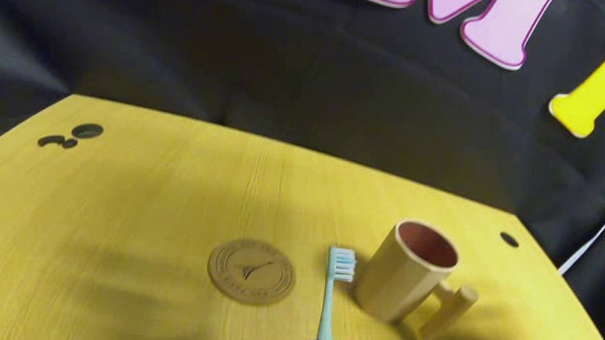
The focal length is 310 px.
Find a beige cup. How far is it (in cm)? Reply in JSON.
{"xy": [404, 272], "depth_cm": 27.1}
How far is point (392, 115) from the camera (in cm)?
52.9
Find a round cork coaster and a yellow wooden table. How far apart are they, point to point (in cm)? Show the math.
Round cork coaster: at (251, 271), depth ≈ 31.0 cm
Yellow wooden table: at (78, 241), depth ≈ 23.8 cm
Difference across the image ≈ 17.7 cm
Depth difference = 31.0 − 23.8 = 7.2 cm
Distance = √(difference across the image² + depth difference²) = √(17.7² + 7.2²) = 19.1 cm
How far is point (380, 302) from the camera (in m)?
0.302
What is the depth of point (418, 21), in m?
0.383
